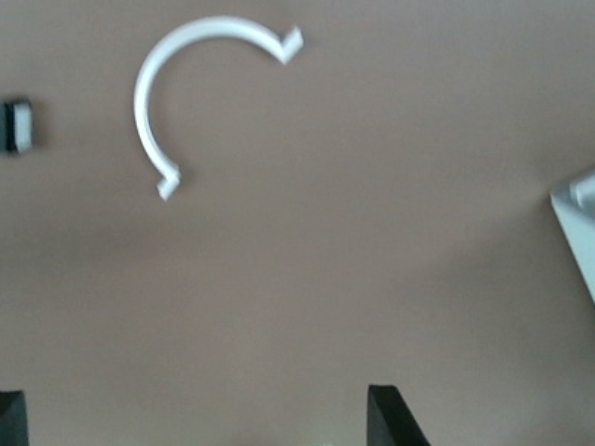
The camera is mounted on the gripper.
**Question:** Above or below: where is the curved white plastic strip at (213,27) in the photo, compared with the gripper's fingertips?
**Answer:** above

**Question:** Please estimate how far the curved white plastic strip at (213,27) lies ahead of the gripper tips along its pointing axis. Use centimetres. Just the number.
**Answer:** 37.0

